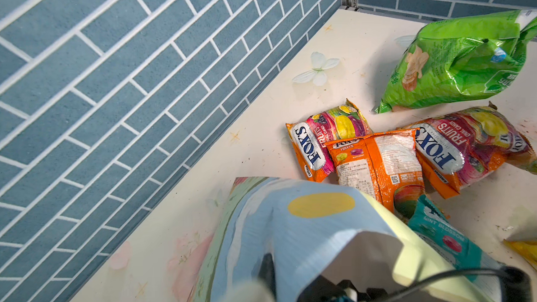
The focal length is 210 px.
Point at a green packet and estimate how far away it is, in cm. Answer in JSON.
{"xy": [463, 60], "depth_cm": 26.9}
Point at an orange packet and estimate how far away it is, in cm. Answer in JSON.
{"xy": [376, 162], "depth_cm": 30.5}
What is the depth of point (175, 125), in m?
0.444
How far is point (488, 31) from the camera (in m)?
0.276
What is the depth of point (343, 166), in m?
0.324
